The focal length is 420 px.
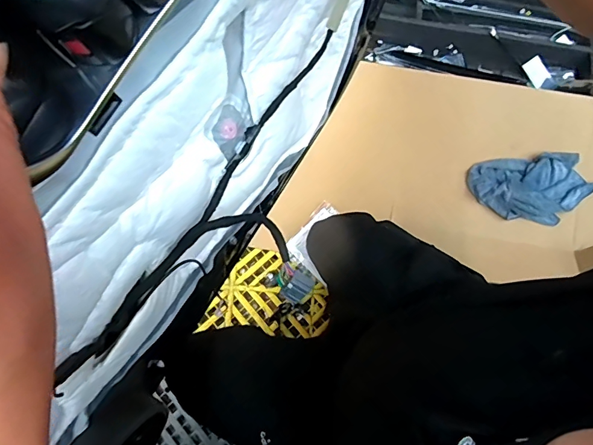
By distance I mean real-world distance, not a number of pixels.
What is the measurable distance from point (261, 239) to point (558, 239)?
785mm

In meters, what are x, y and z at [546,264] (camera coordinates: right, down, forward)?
(0.645, 0.108, 1.028)

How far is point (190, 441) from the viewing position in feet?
3.112

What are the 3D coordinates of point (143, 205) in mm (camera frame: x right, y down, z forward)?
(-122, -13, 342)

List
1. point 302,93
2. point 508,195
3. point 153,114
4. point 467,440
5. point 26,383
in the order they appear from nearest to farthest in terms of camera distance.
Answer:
1. point 26,383
2. point 467,440
3. point 153,114
4. point 302,93
5. point 508,195

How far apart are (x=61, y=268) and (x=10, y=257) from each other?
18.8 cm

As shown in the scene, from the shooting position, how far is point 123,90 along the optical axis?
26.3 centimetres

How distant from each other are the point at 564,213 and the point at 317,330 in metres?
0.703

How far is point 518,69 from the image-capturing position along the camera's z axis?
45.11 inches

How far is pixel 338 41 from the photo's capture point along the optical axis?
57.1cm

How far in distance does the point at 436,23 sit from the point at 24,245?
123.7 centimetres

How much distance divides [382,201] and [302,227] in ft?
0.745

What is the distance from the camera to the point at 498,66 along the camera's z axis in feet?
3.851

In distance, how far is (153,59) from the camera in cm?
26.7

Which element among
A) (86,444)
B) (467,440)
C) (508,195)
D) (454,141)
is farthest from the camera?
(454,141)

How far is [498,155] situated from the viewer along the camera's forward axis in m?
1.120

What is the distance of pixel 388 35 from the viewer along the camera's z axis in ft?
3.805

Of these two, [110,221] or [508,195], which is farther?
[508,195]

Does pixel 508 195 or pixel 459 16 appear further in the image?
pixel 459 16

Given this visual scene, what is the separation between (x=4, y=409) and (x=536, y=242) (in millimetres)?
1195

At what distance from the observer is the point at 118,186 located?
292 mm

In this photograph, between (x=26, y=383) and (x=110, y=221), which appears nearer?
(x=26, y=383)

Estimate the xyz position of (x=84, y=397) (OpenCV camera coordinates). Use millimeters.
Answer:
(-185, 154, 381)
